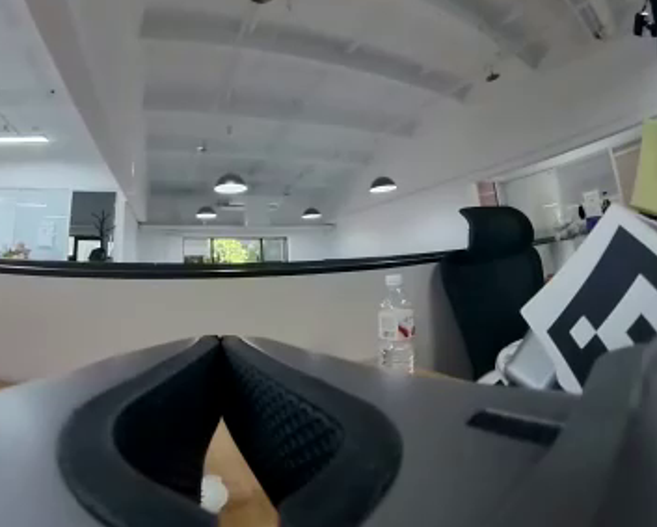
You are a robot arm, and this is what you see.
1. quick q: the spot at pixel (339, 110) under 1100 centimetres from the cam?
yes
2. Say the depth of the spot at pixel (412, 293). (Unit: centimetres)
86.6 centimetres
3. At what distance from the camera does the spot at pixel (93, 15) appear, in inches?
31.2 inches
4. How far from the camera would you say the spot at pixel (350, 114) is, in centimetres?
466.9 centimetres
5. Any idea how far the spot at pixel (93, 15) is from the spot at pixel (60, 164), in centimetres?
395.4 centimetres
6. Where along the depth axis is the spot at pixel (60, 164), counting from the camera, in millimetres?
3066 millimetres
